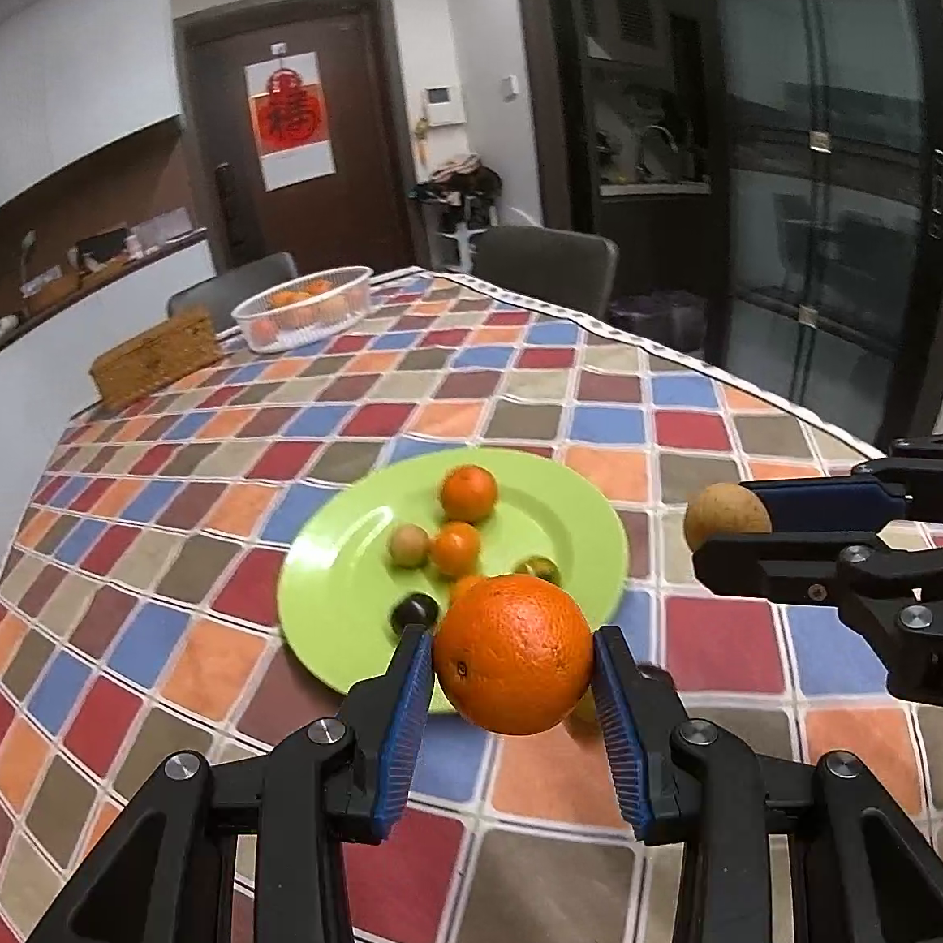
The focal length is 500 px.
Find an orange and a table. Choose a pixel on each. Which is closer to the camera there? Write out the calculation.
Orange: pixel (514, 653), depth ~ 10.5 cm
Table: pixel (557, 878), depth ~ 17.1 cm
Compare the depths: 10.5 < 17.1
Answer: orange
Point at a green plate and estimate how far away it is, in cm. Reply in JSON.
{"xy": [338, 553], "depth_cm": 32.2}
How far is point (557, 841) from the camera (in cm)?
18.4
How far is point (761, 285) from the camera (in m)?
1.204
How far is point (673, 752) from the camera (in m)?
0.076
